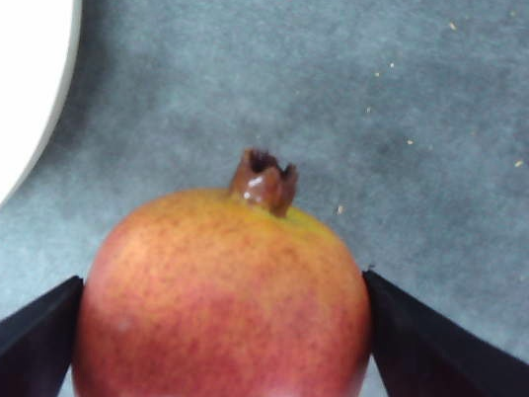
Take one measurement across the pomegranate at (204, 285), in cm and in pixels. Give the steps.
True size ≈ 6.3 cm
Opposite edges: (86, 285), (364, 285)
Apparent size = 364 − 86 = 278 px
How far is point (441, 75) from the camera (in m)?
0.133
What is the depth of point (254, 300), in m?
0.088
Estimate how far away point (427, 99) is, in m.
0.135
